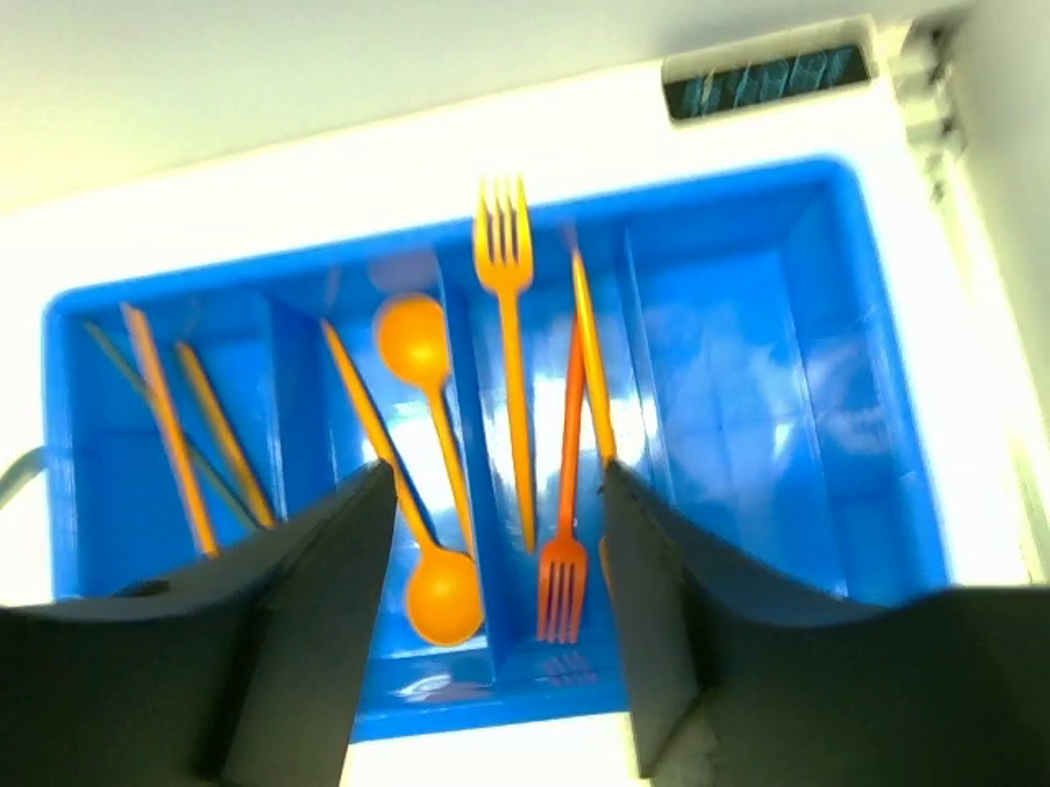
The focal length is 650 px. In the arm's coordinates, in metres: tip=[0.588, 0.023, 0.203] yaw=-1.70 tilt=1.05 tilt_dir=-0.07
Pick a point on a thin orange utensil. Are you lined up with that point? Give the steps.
Thin orange utensil: at (136, 320)
Going straight down, the gripper lands at: (552, 491)
Gap right in the picture: about -0.176 m
Gap up in the picture: about 0.072 m
Picture right, in the arm's axes = (cos(yaw), sin(yaw)) = (cos(-1.70), sin(-1.70)) = (-0.129, -0.992)
Picture up, in the arm's axes = (-sin(yaw), cos(yaw)) = (0.992, -0.129)
Move = gap right * picture right + gap up * picture up = -0.176 * (-0.129, -0.992) + 0.072 * (0.992, -0.129) = (0.094, 0.165) m
Goal = tip + move = (0.588, 0.023) + (0.094, 0.165) = (0.682, 0.188) m
Distance to move = sqrt(0.094^2 + 0.165^2) = 0.190 m
Lined up (within 0.02 m)? 0.190 >= 0.02, so no
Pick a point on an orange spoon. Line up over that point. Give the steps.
Orange spoon: at (443, 599)
Going straight down, the gripper lands at: (552, 491)
Gap right in the picture: about -0.050 m
Gap up in the picture: about -0.051 m
Picture right, in the arm's axes = (cos(yaw), sin(yaw)) = (cos(-1.70), sin(-1.70)) = (-0.129, -0.992)
Picture up, in the arm's axes = (-sin(yaw), cos(yaw)) = (0.992, -0.129)
Move = gap right * picture right + gap up * picture up = -0.050 * (-0.129, -0.992) + (-0.051) * (0.992, -0.129) = (-0.044, 0.056) m
Goal = tip + move = (0.588, 0.023) + (-0.044, 0.056) = (0.544, 0.079) m
Distance to move = sqrt((-0.044)^2 + 0.056^2) = 0.071 m
Lined up to begin with (within 0.02 m)? 0.071 >= 0.02, so no
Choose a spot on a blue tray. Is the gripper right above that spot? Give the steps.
Blue tray: at (763, 410)
Going straight down, the gripper lands at: (552, 491)
Gap right in the picture: about 0.105 m
Gap up in the picture: about 0.040 m
Picture right, in the arm's axes = (cos(yaw), sin(yaw)) = (cos(-1.70), sin(-1.70)) = (-0.129, -0.992)
Picture up, in the arm's axes = (-sin(yaw), cos(yaw)) = (0.992, -0.129)
Move = gap right * picture right + gap up * picture up = 0.105 * (-0.129, -0.992) + 0.040 * (0.992, -0.129) = (0.026, -0.109) m
Goal = tip + move = (0.588, 0.023) + (0.026, -0.109) = (0.614, -0.086) m
Distance to move = sqrt(0.026^2 + (-0.109)^2) = 0.112 m
Lined up (within 0.02 m)? 0.112 >= 0.02, so no
